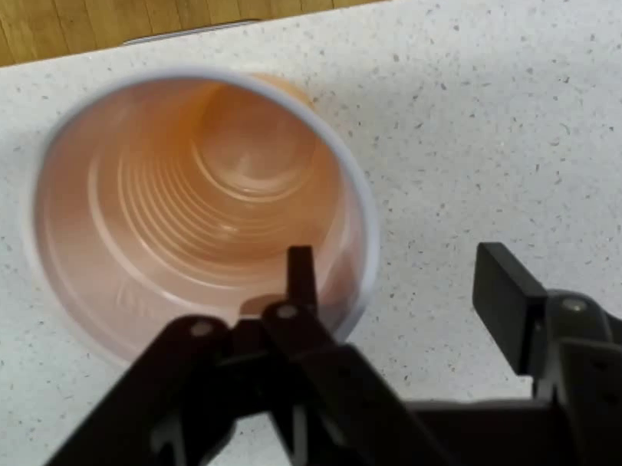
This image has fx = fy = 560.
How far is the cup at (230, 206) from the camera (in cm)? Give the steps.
Actual span ≈ 8.9 cm
Opposite edges: (29, 227), (369, 192)
Span in the image = sqrt((369 - 29)^2 + (227 - 192)^2) = 342 px
Depth = focal length * actual span / span in the image = 560 * 8.9 / 342 = 14.6 cm
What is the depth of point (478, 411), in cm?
9.2
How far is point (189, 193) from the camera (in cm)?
23.8
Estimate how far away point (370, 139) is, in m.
0.250
